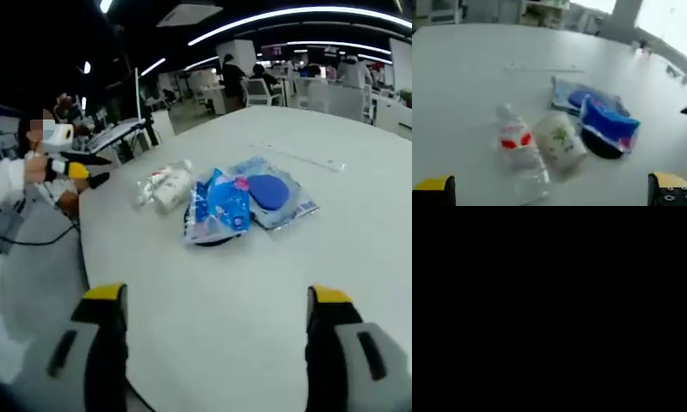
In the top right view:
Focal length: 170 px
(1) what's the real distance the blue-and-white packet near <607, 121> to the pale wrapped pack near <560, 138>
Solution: I'd say 4.7in.
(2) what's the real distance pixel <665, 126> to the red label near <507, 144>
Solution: I'd say 19.7in.
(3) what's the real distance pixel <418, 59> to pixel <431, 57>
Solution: I'd say 1.9in.
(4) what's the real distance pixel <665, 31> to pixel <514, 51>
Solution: I'd say 95.9in.
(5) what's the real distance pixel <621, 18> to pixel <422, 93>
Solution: I'd say 124.3in.
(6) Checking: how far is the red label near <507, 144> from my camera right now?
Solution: 8.8in or so.
